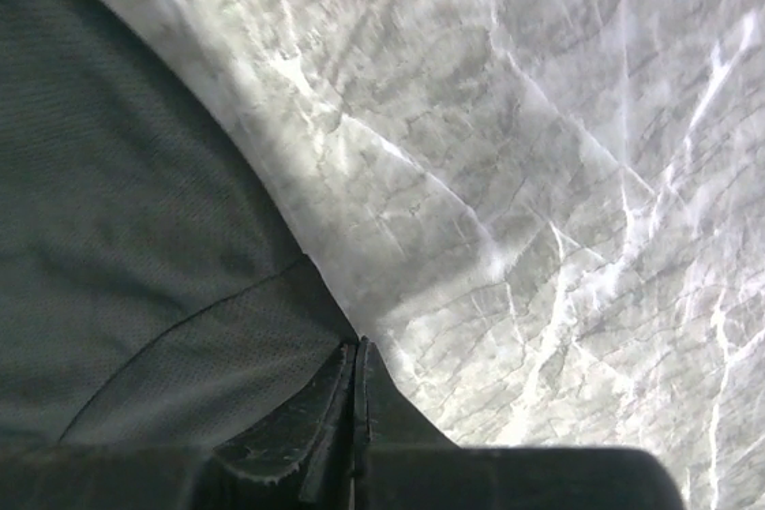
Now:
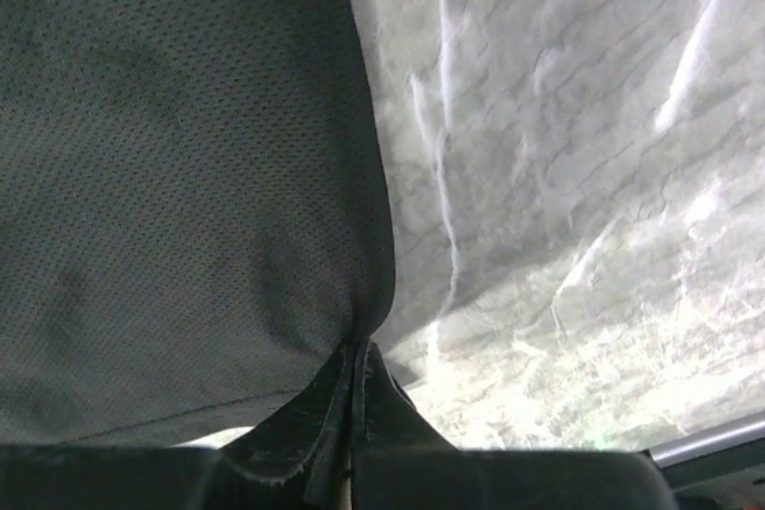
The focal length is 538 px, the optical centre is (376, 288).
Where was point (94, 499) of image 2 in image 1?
on the gripper
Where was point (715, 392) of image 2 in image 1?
out of view
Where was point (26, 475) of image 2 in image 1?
on the gripper
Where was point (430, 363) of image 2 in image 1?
out of view
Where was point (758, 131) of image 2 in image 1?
hidden
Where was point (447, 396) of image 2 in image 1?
out of view
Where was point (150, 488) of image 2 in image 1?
on the gripper
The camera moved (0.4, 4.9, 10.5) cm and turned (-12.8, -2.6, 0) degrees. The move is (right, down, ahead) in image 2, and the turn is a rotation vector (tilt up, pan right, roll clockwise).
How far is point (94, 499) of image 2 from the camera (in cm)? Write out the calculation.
Match in image 1: it moves with the camera, so can't triangulate
Depth ~ 3.2 cm
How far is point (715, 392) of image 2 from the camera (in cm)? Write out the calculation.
Match in image 1: out of view, so can't triangulate
Depth ~ 17.8 cm
